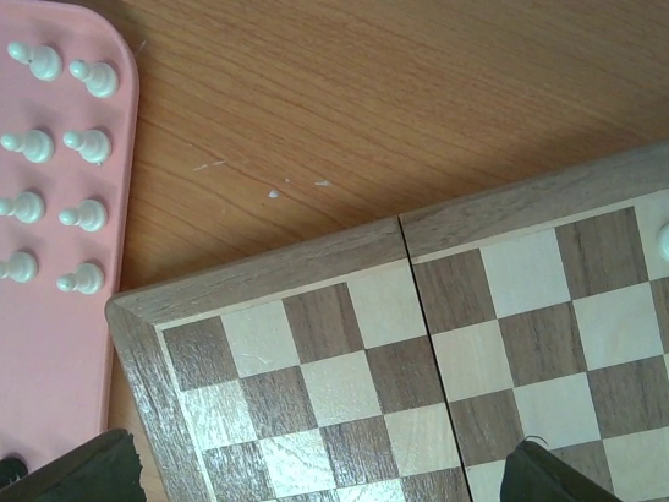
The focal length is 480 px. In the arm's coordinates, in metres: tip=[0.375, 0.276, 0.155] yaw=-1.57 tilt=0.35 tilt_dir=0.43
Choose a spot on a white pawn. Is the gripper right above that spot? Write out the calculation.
White pawn: pixel (43, 60)
Where the gripper would land: (366, 336)
Offset right in the picture ≈ -0.157 m
Offset up in the picture ≈ 0.125 m
Picture right, in the arm's axes = (cos(yaw), sin(yaw)) = (cos(-1.57), sin(-1.57)) = (0.001, -1.000)
Picture up, in the arm's axes = (-sin(yaw), cos(yaw)) = (1.000, 0.001)
Move = offset right * picture right + offset up * picture up = -0.157 * (0.001, -1.000) + 0.125 * (1.000, 0.001) = (0.125, 0.157) m
Target = tip + move = (0.375, 0.276) + (0.125, 0.157) = (0.500, 0.433) m
Distance to move = sqrt(0.125^2 + 0.157^2) = 0.201 m
Lined up (within 0.02 m)? 0.201 >= 0.02, so no
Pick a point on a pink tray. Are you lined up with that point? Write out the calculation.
Pink tray: pixel (18, 352)
Where the gripper would land: (366, 336)
Offset right in the picture ≈ -0.191 m
Offset up in the picture ≈ -0.022 m
Picture right, in the arm's axes = (cos(yaw), sin(yaw)) = (cos(-1.57), sin(-1.57)) = (0.001, -1.000)
Picture up, in the arm's axes = (-sin(yaw), cos(yaw)) = (1.000, 0.001)
Move = offset right * picture right + offset up * picture up = -0.191 * (0.001, -1.000) + (-0.022) * (1.000, 0.001) = (-0.022, 0.191) m
Target = tip + move = (0.375, 0.276) + (-0.022, 0.191) = (0.353, 0.467) m
Distance to move = sqrt((-0.022)^2 + 0.191^2) = 0.192 m
Lined up (within 0.02 m)? 0.192 >= 0.02, so no
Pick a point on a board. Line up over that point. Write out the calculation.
Board: pixel (299, 374)
Where the gripper would land: (366, 336)
Offset right in the picture ≈ -0.029 m
Offset up in the picture ≈ -0.019 m
Picture right, in the arm's axes = (cos(yaw), sin(yaw)) = (cos(-1.57), sin(-1.57)) = (0.001, -1.000)
Picture up, in the arm's axes = (-sin(yaw), cos(yaw)) = (1.000, 0.001)
Move = offset right * picture right + offset up * picture up = -0.029 * (0.001, -1.000) + (-0.019) * (1.000, 0.001) = (-0.019, 0.029) m
Target = tip + move = (0.375, 0.276) + (-0.019, 0.029) = (0.356, 0.305) m
Distance to move = sqrt((-0.019)^2 + 0.029^2) = 0.035 m
Lined up before moving (within 0.02 m)? 0.035 >= 0.02, so no
